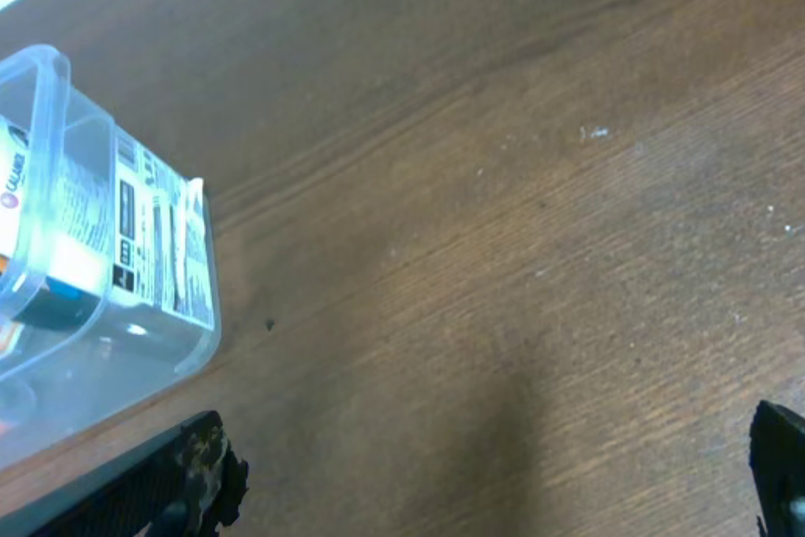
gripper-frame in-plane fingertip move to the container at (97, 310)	left by 13.6 cm and down by 2.3 cm
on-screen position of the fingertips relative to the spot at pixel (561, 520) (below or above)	above
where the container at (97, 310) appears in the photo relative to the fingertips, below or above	above
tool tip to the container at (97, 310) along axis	8.5 cm
